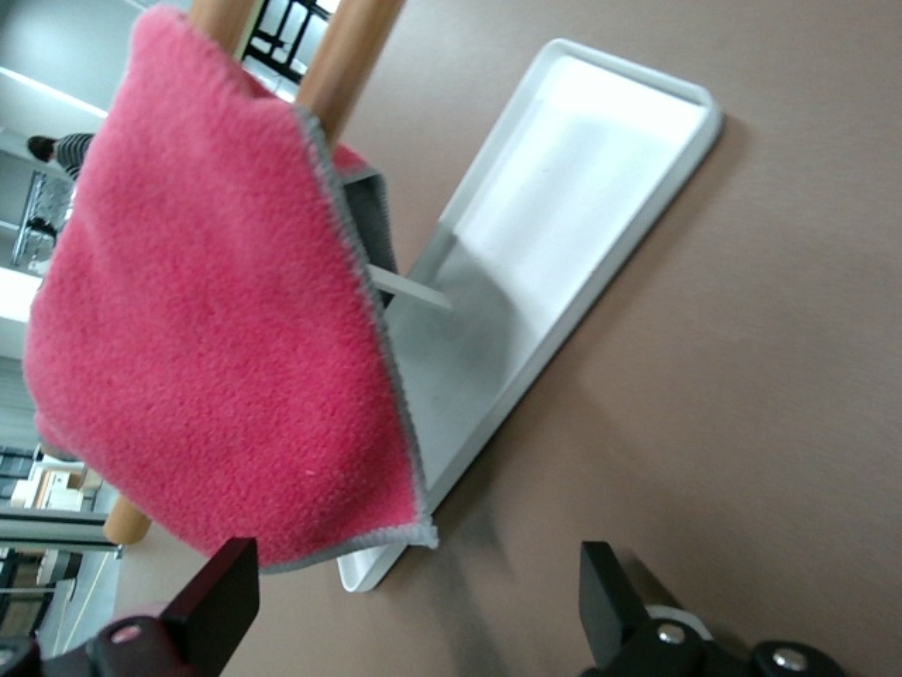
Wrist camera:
What offset, measured in the gripper's frame, separates the fingertips from the cloth near <212, 353>? In inches, please.
Answer: Left: 2.4 inches, then up: 2.4 inches, then forward: 0.0 inches
